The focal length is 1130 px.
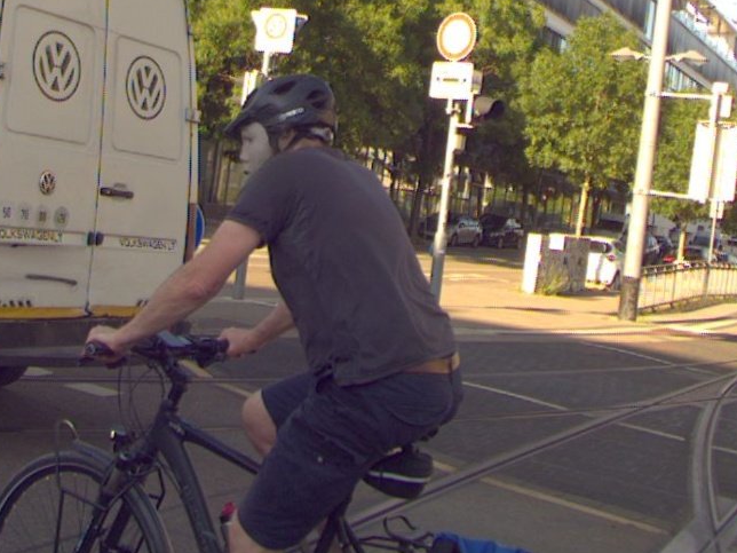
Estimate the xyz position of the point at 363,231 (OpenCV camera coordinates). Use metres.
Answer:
(-0.01, -0.10, 2.50)

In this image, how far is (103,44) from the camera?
18.0 feet

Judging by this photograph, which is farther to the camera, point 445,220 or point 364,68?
point 364,68

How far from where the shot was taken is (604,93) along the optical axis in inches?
1239

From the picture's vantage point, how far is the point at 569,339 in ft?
54.2

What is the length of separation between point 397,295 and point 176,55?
12.8 ft

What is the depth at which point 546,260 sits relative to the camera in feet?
90.6

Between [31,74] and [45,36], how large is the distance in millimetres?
215

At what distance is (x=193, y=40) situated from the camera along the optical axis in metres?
6.17

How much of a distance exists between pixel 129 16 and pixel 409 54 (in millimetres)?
34156

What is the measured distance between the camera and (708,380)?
14.2 meters

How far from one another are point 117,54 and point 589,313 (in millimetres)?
18955

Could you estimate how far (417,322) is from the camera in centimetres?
250

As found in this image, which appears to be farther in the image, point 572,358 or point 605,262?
point 605,262

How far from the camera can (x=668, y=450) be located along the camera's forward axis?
8867mm

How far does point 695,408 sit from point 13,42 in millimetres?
8272

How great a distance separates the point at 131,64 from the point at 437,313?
12.1 feet

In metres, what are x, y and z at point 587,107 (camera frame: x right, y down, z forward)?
(6.09, -4.60, 31.76)

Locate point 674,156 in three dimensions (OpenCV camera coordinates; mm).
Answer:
(11342, -4368, 42714)

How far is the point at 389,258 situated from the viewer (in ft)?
8.19

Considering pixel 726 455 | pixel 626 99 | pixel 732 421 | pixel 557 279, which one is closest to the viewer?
pixel 726 455

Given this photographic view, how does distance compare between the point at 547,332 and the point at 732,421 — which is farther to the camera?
the point at 547,332

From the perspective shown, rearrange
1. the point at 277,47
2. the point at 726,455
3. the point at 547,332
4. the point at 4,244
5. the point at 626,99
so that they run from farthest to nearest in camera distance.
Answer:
1. the point at 626,99
2. the point at 547,332
3. the point at 277,47
4. the point at 726,455
5. the point at 4,244
